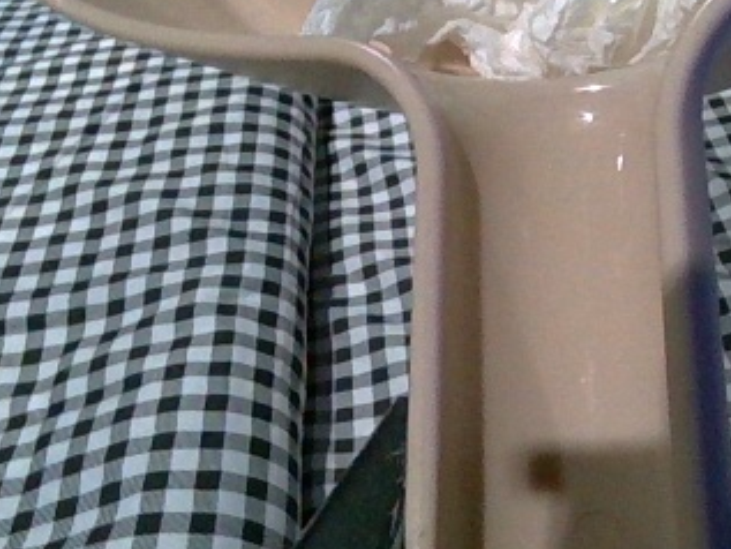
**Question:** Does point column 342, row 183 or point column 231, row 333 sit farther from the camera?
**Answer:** Point column 342, row 183 is deeper.

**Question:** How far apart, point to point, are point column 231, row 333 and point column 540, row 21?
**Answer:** approx 0.341 meters

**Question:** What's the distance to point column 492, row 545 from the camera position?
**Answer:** About 0.086 meters from the camera.

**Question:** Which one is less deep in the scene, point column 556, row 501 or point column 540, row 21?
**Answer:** Point column 556, row 501 sits closer.

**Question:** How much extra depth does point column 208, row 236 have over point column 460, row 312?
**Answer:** Roughly 0.423 meters.

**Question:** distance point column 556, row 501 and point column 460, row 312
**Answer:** It's about 0.021 meters.

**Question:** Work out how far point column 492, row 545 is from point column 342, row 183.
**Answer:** Roughly 0.551 meters.

